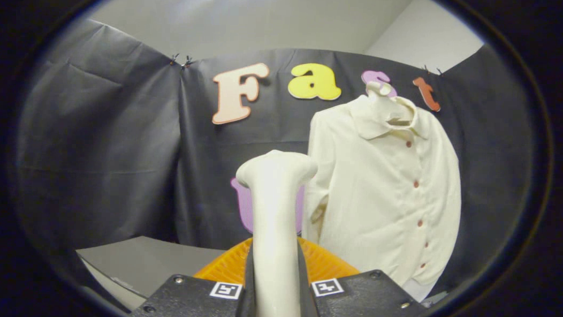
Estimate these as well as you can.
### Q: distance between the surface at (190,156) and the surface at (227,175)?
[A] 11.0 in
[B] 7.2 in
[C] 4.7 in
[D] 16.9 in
B

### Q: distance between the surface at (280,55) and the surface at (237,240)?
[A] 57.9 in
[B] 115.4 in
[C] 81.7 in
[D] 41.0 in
D

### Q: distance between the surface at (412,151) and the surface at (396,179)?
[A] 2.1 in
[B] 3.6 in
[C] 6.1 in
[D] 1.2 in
B

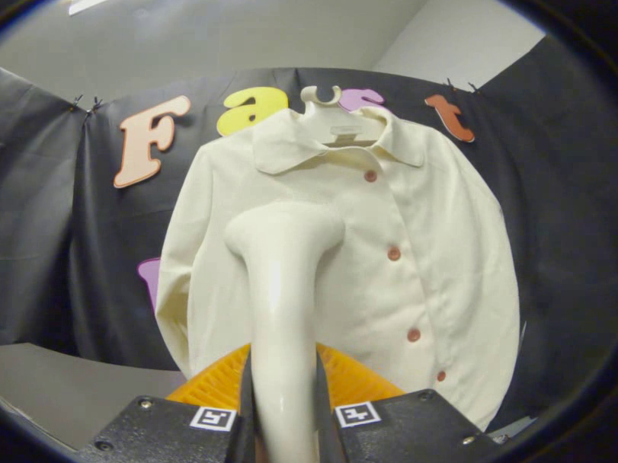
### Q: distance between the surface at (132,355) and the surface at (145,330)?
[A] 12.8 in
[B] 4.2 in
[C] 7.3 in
B

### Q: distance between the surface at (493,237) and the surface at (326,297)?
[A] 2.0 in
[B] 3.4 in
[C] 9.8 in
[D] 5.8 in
C

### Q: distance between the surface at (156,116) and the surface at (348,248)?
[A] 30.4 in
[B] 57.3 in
A

